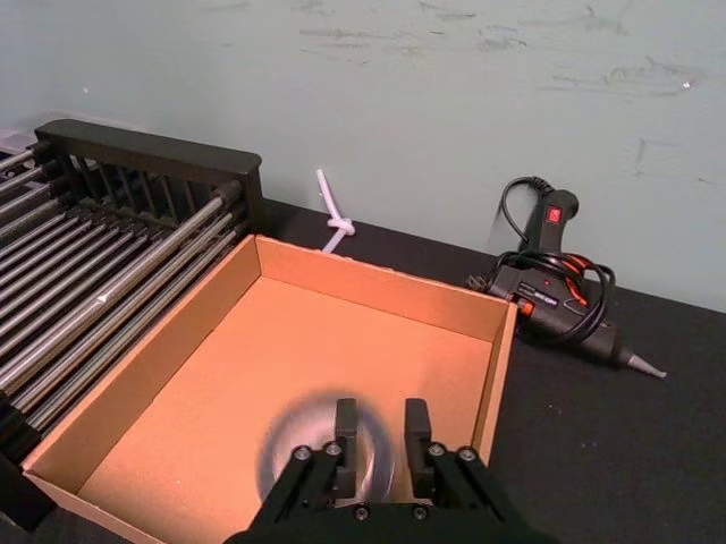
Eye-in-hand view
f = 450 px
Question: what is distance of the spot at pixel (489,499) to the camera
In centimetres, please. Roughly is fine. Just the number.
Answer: 14

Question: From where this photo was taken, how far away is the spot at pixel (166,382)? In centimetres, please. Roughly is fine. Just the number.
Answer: 28

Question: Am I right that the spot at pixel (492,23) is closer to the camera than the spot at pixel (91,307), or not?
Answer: no

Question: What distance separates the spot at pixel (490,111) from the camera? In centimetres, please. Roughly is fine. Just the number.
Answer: 33

